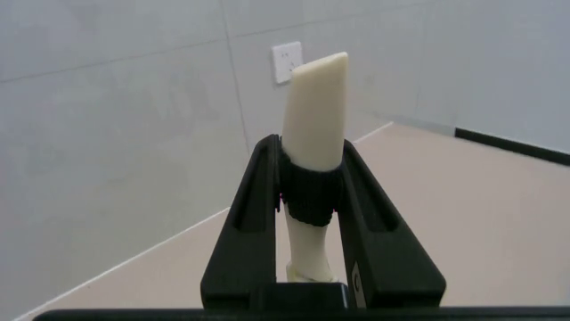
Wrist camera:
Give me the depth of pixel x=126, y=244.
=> ~59.9 cm
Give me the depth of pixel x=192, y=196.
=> ~65.5 cm
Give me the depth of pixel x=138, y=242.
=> ~61.3 cm
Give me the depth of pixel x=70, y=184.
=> ~48.1 cm
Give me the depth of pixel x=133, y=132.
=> ~50.7 cm
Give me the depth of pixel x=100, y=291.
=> ~55.0 cm
